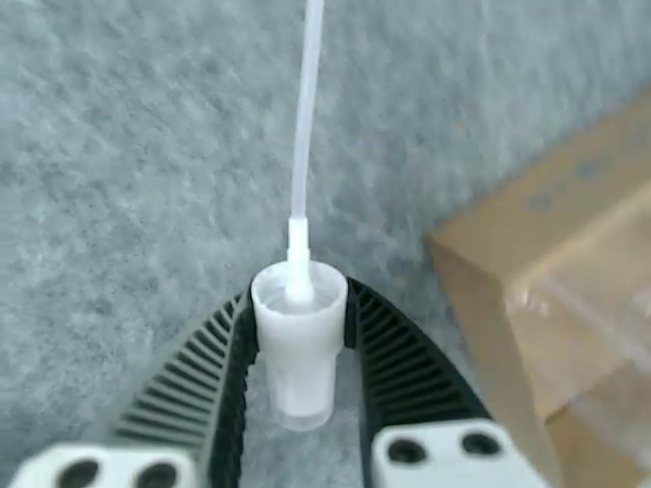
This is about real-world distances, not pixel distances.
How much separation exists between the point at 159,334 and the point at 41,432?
0.193 feet

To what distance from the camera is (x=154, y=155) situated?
150 millimetres

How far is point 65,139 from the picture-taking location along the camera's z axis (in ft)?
0.47

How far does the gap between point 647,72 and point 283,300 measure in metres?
0.17

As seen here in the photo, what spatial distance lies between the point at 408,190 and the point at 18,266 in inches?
5.41

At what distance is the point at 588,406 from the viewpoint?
22.3cm

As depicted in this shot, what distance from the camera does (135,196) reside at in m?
0.15

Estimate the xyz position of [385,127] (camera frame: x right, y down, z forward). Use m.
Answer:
(0.021, -0.043, 0.165)

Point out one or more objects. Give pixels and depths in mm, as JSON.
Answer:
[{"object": "cardboard box", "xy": [539, 295], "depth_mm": 197}]

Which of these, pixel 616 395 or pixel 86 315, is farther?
pixel 616 395

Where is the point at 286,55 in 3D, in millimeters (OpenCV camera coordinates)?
(-13, -62, 150)

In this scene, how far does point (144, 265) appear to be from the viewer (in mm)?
161

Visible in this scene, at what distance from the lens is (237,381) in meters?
0.10

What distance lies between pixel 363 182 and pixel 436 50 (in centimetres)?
5.2

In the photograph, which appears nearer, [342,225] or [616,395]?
[342,225]

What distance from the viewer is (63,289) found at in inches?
6.21

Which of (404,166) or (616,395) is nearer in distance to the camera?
(404,166)

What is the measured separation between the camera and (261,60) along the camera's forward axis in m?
0.15
